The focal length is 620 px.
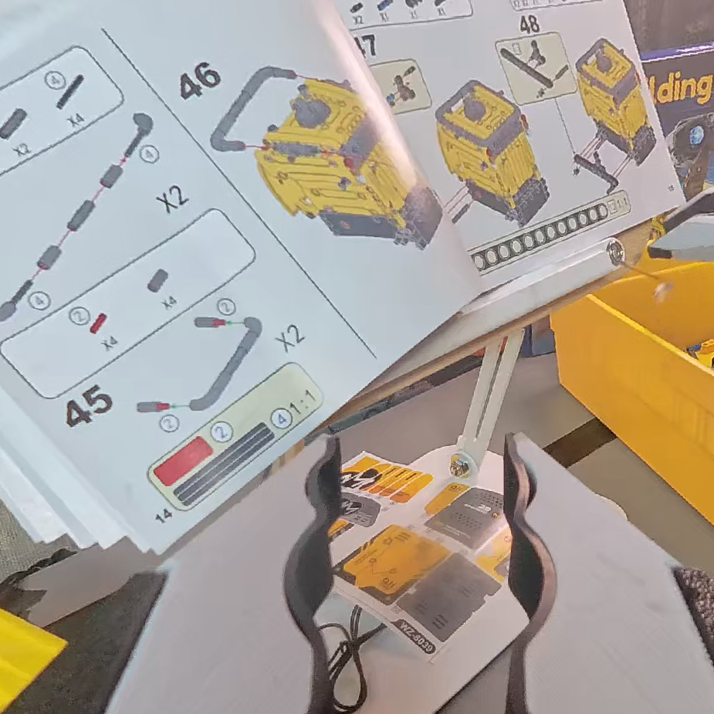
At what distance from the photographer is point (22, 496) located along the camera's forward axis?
177mm

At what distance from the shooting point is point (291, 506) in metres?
0.108

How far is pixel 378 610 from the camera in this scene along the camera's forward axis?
0.314 meters

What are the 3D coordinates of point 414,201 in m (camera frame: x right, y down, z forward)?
(0.021, -0.047, 0.223)

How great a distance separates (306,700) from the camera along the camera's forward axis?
67mm

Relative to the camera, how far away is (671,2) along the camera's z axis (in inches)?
21.90

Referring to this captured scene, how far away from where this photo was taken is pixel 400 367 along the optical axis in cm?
23.2

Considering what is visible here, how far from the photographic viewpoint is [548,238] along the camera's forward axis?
0.297m

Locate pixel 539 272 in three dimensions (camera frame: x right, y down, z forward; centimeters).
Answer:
(8.3, -3.4, 28.4)

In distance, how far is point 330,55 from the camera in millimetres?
230

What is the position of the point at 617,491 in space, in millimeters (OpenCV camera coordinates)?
(175, 90, 388)

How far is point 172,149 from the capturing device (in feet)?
0.670
